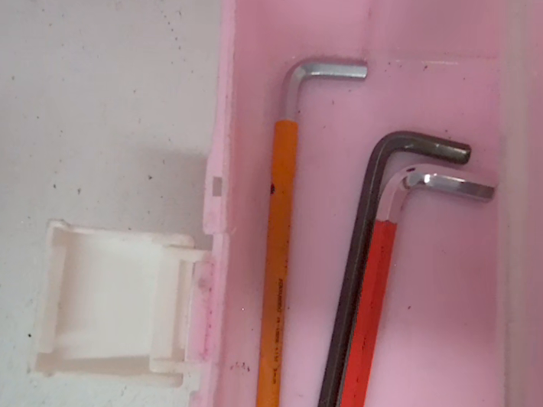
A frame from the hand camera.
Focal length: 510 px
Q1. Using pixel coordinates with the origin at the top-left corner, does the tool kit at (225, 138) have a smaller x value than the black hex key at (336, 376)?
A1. Yes

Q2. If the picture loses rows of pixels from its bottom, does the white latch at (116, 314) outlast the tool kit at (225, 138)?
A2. No

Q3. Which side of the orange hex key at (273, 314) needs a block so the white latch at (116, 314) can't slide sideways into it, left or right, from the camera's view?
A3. Left

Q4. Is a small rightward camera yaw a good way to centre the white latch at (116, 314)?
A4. No

